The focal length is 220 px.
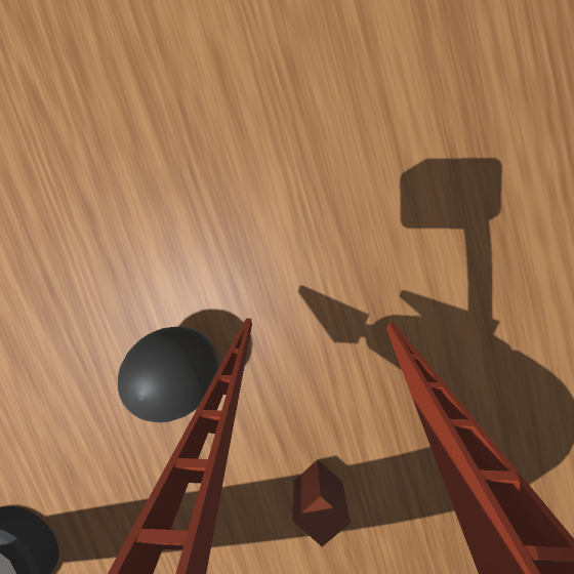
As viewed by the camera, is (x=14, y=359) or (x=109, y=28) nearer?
(x=109, y=28)

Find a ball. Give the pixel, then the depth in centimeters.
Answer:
(167,374), 12.9 centimeters

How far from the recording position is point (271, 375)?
18.7 centimetres

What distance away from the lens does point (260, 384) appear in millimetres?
188

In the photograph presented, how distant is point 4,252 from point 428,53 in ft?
1.217

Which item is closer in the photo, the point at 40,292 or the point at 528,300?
the point at 528,300

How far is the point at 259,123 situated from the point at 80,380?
0.269m

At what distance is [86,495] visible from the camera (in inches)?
8.33

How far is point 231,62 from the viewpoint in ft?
0.531

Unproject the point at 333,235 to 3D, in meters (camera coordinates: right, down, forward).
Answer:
(0.036, -0.040, 0.171)

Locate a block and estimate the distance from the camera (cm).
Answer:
(320,503), 16.3 cm

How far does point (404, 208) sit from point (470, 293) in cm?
8.4

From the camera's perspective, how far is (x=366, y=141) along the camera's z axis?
16.2cm

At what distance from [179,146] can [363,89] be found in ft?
0.470

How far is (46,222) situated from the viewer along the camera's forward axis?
0.604ft

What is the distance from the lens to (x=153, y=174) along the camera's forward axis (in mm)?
174

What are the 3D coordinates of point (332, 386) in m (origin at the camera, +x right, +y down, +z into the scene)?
(0.038, 0.084, 0.184)

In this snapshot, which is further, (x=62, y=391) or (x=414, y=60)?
(x=62, y=391)

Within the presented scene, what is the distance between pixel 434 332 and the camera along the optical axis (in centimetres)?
17.4
